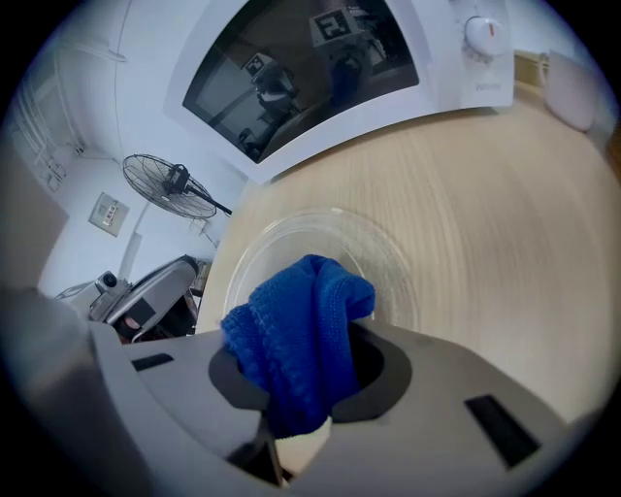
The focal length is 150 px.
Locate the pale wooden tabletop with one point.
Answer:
(504, 224)

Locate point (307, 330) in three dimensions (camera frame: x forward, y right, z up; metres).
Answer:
(0.067, -0.002, -0.043)

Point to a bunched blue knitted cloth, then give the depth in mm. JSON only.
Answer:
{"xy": [295, 336], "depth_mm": 63}

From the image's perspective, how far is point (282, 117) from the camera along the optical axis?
0.16 m

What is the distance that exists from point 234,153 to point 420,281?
1.031 feet

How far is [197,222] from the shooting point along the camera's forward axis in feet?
6.95

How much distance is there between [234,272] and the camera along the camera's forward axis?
0.24 metres

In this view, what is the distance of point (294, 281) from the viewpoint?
7.9 cm

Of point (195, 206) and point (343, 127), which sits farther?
point (195, 206)

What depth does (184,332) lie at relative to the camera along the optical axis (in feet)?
0.45

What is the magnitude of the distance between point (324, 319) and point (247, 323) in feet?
0.12

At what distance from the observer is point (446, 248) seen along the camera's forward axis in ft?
0.28

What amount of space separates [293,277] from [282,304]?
1.9cm

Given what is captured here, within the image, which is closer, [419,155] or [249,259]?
[419,155]

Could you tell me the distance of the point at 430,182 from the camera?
0.11m

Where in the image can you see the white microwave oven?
(320, 68)

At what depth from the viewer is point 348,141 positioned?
20.1cm

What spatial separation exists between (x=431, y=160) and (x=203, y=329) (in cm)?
47.0

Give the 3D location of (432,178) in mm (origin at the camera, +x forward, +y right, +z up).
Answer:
(107, 111, 61)
